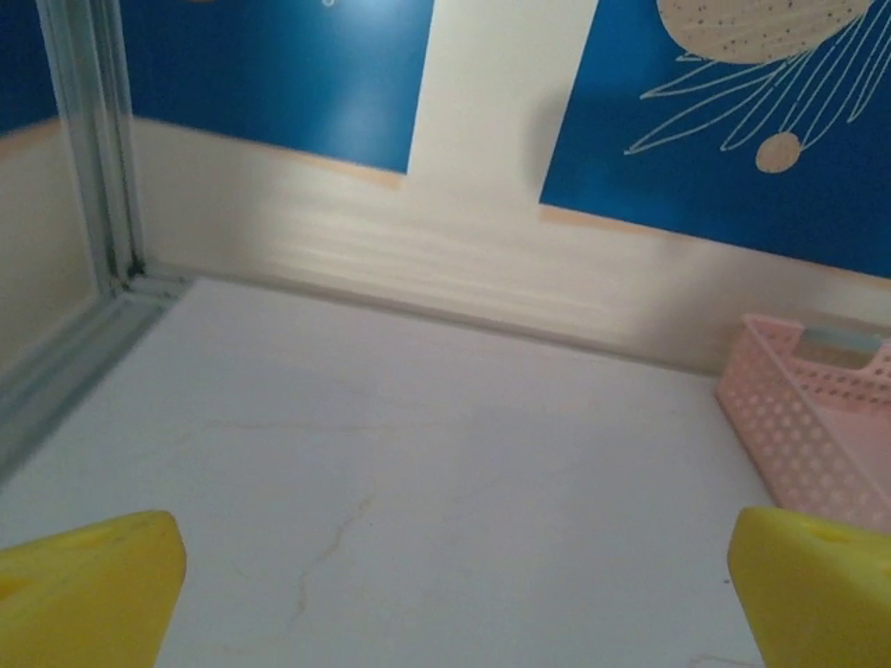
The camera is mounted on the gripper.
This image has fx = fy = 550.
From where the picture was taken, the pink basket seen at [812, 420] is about 38.4 cm away.
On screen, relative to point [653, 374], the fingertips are lower.
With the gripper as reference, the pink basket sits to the right.
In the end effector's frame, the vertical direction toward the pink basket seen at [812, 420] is down.
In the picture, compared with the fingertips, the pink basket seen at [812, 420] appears higher.
